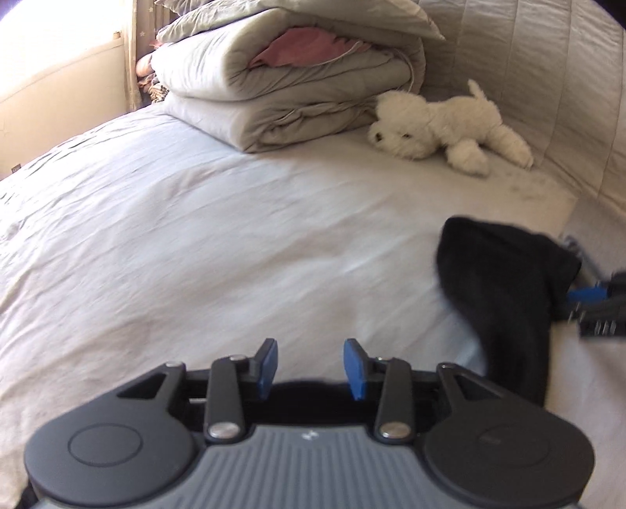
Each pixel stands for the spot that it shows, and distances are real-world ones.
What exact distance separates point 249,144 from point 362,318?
0.347 m

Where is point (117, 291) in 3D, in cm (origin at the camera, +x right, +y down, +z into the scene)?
(-18.0, 1.5, 23.2)

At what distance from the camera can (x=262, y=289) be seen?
23.6 cm

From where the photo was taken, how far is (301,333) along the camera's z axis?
208mm

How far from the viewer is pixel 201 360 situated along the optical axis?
0.190 meters

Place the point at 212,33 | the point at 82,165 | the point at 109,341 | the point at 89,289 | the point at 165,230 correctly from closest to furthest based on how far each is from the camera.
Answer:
the point at 109,341
the point at 89,289
the point at 165,230
the point at 212,33
the point at 82,165

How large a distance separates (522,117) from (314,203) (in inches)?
21.21

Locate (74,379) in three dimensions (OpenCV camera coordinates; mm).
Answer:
(-187, 82, 166)

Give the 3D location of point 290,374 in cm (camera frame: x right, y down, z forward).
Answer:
(-1.3, 6.5, 18.6)

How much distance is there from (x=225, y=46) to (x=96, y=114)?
1832 mm

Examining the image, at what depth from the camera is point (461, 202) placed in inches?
13.08

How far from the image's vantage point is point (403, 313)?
221mm

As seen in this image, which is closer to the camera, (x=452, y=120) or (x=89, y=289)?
(x=89, y=289)

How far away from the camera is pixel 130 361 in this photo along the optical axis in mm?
184

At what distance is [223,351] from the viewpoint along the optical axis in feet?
0.641

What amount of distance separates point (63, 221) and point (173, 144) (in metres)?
0.273

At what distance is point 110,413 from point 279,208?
0.284 metres

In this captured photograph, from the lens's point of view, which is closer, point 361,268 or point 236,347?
point 236,347

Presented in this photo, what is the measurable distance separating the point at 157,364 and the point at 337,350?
131 millimetres

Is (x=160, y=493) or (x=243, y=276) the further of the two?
(x=243, y=276)

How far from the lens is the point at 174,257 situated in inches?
10.36

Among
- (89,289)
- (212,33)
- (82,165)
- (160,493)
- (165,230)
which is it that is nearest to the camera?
(160,493)

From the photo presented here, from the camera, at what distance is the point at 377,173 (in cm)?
37.5
